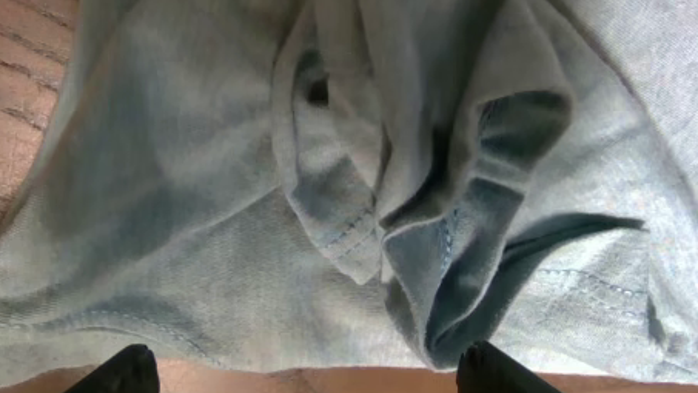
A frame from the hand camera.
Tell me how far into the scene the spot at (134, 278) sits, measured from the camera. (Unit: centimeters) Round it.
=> 12 centimeters
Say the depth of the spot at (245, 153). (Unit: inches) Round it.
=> 4 inches
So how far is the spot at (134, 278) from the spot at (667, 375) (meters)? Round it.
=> 0.17 meters
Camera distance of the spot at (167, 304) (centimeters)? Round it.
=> 13 centimeters
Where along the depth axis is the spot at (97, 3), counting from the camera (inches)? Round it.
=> 4 inches
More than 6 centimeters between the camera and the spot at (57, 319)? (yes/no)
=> Yes
